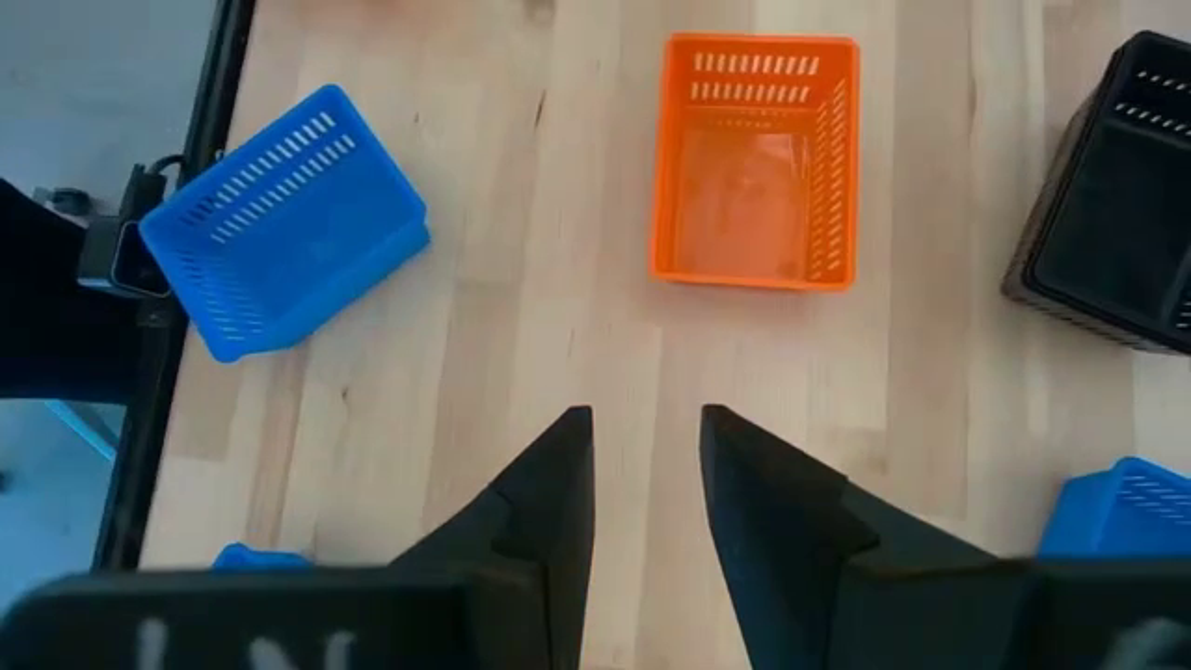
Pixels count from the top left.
### Does the blue basket at [291, 226] come in wider than 8 cm?
A: Yes
B: No
A: Yes

### State whether the blue basket at [291, 226] lies to the right or left of the black basket at [1102, 267] as seen in the image.
A: left
B: right
A: left

